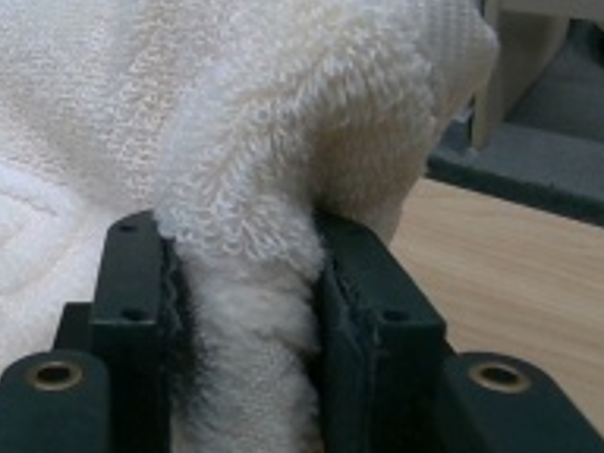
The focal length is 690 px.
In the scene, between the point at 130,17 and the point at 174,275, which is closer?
the point at 174,275

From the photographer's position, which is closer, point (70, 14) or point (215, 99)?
point (215, 99)

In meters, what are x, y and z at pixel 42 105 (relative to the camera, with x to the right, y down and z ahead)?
(-0.050, -0.024, 0.126)

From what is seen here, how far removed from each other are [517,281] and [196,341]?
1.244 feet

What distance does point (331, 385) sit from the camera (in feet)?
0.284

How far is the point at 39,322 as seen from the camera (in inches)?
3.89

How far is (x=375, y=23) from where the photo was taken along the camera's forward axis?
3.59 inches

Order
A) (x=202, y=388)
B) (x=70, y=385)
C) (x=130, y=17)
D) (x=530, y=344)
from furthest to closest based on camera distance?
1. (x=530, y=344)
2. (x=130, y=17)
3. (x=202, y=388)
4. (x=70, y=385)

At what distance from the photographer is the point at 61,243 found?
0.118 m

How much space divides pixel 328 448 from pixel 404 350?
2.1 cm

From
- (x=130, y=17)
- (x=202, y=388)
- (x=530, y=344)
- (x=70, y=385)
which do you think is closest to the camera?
(x=70, y=385)

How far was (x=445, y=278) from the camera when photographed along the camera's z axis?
1.457 ft

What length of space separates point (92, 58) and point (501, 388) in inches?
3.35

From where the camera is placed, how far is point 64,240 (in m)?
0.119

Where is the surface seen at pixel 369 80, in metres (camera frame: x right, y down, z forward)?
(0.008, -0.019, 0.091)

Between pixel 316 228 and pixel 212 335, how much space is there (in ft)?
0.068

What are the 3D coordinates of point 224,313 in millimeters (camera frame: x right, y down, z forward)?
(-10, 11, 87)

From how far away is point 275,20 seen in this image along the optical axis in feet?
0.306

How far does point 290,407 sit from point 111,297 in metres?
0.028

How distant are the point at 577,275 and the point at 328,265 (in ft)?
1.268

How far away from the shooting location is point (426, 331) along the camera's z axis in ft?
0.247

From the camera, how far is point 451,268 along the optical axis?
1.478 feet

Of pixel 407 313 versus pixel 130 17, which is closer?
pixel 407 313
